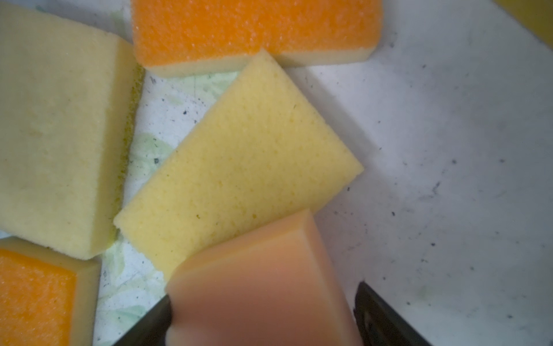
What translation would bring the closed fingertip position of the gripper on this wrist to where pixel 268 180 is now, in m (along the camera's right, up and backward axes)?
(0.000, 0.052, -0.001)

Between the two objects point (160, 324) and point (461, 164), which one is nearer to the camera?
point (160, 324)

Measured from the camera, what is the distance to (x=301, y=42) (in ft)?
0.29

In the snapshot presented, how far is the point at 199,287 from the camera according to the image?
0.07 m

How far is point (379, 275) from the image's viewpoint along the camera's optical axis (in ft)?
0.38

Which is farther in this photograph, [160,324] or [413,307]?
[413,307]

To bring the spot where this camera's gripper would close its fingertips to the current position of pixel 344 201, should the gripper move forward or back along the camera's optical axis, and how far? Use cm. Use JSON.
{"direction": "forward", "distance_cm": 1.8}

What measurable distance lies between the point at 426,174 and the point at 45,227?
216 mm

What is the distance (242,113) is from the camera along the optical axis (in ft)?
0.31

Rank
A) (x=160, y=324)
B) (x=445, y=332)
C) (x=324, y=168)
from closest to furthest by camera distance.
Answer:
(x=160, y=324), (x=324, y=168), (x=445, y=332)

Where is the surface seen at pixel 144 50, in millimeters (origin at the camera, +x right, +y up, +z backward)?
(-63, 62, -97)

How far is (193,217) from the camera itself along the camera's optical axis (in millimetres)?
102

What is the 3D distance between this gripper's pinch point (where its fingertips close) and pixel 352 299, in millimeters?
58

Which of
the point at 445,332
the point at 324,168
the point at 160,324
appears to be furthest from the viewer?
the point at 445,332

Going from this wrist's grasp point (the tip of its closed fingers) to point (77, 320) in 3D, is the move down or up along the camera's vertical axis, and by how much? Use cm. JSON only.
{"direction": "down", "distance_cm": 3.3}

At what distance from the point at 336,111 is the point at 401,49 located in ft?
0.14

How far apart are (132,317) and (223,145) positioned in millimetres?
135

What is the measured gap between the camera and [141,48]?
97 mm

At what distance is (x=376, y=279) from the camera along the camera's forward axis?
11.6 centimetres

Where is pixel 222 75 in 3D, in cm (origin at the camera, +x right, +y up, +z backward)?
(-2.8, 5.8, -11.1)

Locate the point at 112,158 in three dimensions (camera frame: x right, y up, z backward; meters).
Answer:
(-0.090, 0.013, -0.110)

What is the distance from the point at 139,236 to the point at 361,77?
0.475 ft

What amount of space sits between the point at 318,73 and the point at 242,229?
3.49 inches

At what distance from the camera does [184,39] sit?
9.3 cm

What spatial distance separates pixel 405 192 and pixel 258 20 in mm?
112

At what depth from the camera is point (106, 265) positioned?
13.3cm

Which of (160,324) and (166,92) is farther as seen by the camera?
(166,92)
